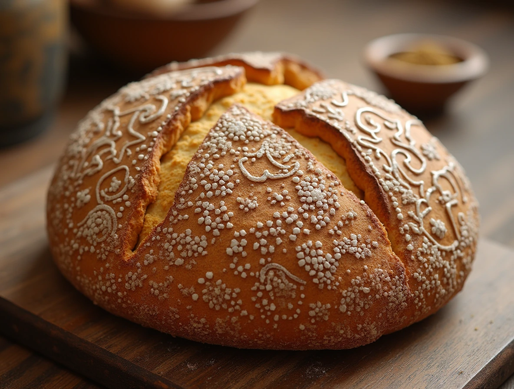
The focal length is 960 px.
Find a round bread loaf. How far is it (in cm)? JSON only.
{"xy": [260, 207], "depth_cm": 41.7}
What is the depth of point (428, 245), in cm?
43.4
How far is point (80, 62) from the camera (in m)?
0.818
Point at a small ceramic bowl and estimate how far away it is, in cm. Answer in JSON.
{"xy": [423, 77], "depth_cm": 70.2}
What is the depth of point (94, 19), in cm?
71.8
